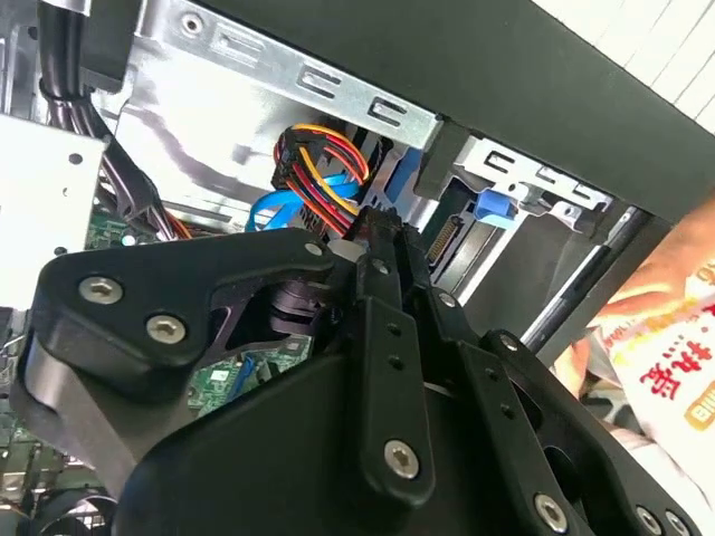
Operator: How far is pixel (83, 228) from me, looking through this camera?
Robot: 0.127 metres
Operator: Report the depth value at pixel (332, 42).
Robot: 0.109 metres
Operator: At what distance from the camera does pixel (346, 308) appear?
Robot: 0.106 metres
